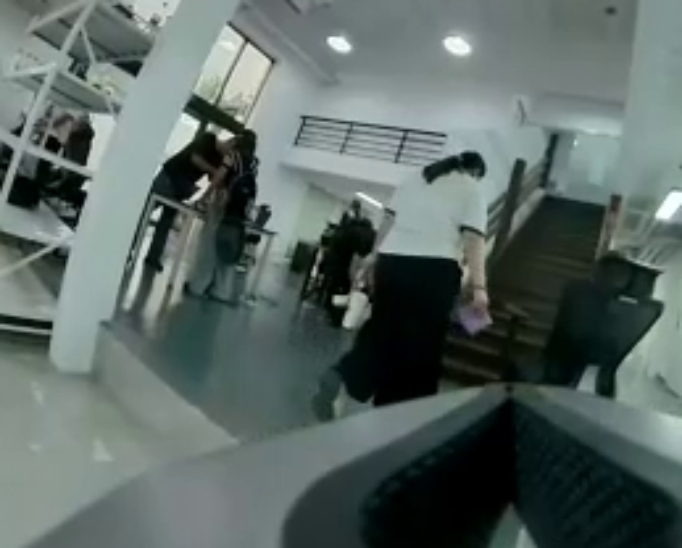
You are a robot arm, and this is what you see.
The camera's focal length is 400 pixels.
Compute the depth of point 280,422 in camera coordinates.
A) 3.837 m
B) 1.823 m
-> B) 1.823 m
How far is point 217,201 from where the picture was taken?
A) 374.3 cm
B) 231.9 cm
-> A) 374.3 cm
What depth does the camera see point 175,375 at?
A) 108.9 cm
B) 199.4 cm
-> B) 199.4 cm
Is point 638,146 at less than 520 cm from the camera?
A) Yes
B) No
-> A) Yes
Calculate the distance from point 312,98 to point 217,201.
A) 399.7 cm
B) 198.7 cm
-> A) 399.7 cm
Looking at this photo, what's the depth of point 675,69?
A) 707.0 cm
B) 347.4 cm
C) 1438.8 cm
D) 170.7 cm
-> D) 170.7 cm
